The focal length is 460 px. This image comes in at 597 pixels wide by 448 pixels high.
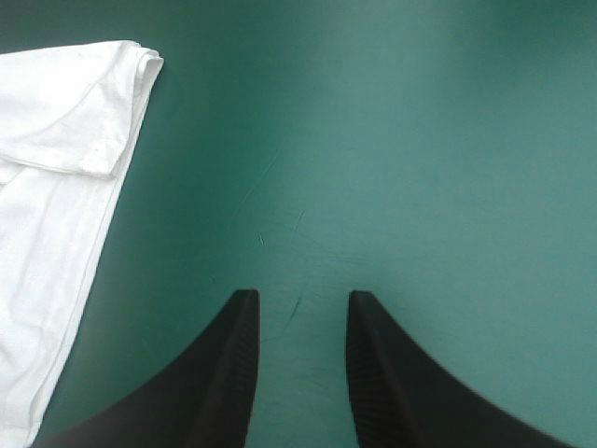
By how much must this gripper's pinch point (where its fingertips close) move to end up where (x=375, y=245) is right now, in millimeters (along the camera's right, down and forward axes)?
(55, -1, 209)

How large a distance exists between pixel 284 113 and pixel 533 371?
0.820ft

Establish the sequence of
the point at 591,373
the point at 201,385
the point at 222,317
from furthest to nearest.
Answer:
1. the point at 591,373
2. the point at 222,317
3. the point at 201,385

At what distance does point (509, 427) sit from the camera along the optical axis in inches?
2.54

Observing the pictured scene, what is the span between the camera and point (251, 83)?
370 mm

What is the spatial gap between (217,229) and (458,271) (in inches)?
6.94

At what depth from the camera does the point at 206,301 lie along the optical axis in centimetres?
33.9

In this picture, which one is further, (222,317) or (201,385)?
(222,317)

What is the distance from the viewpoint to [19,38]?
406 millimetres

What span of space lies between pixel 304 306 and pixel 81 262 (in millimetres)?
176

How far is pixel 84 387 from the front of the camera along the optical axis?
1.108 feet

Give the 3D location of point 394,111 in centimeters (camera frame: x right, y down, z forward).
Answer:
(7.3, -6.9, 35.0)

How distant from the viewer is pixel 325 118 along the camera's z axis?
0.356 m

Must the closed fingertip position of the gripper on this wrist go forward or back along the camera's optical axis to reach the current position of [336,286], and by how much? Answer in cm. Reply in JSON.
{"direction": "forward", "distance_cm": 20.7}

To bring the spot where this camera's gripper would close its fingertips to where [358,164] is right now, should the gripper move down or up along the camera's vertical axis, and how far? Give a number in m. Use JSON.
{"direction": "up", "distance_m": 0.060}

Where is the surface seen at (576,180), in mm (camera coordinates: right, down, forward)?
(194, -15, 323)

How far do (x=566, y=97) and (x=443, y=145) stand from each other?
0.305 feet

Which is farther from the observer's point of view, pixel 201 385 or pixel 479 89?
pixel 479 89

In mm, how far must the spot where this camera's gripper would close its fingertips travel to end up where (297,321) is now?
212

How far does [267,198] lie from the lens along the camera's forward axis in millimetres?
349

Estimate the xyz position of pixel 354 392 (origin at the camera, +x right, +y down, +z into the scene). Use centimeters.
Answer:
(1.3, 4.5, 10.9)

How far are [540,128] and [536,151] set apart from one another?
1.8cm

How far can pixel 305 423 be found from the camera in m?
0.314

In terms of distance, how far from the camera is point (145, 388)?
75 millimetres

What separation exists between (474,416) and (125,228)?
0.332 metres

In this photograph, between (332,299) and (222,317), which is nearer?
(222,317)

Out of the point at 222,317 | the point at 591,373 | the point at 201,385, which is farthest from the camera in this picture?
the point at 591,373
